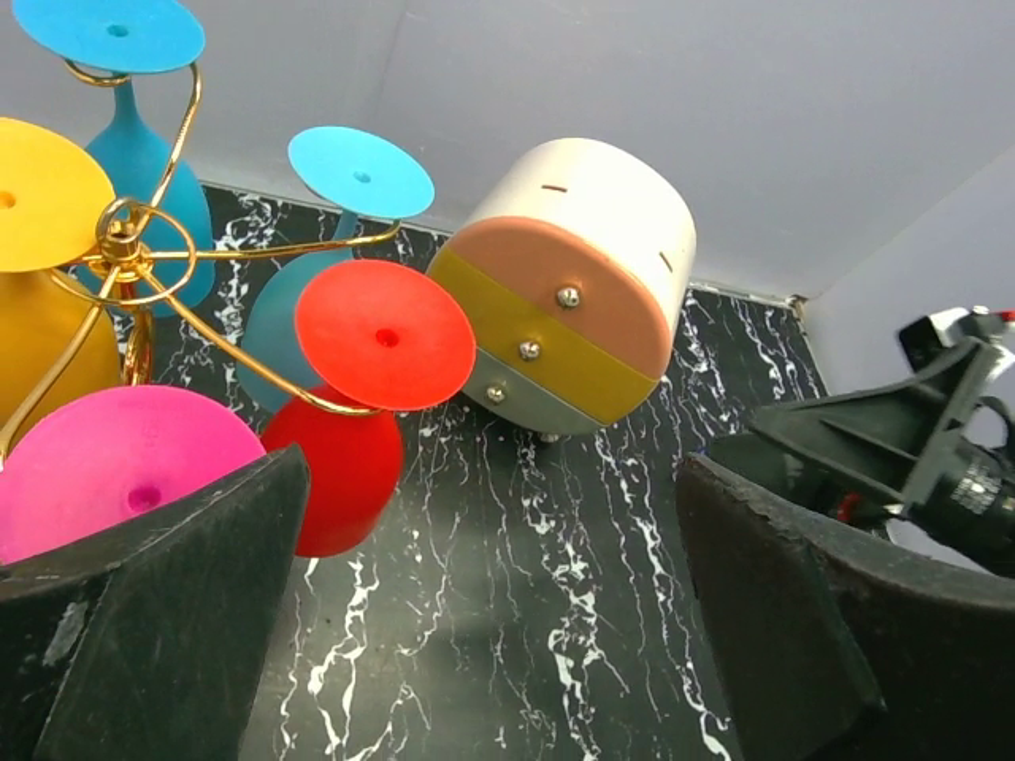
depth of the white-and-orange rounded drawer box at (565, 270)
Roughly is fine.
=> Looking through the camera, the white-and-orange rounded drawer box at (565, 270) is about 50 centimeters away.
Could a parallel gripper set to 16 centimeters close around the white-and-orange rounded drawer box at (565, 270)?
=> Nope.
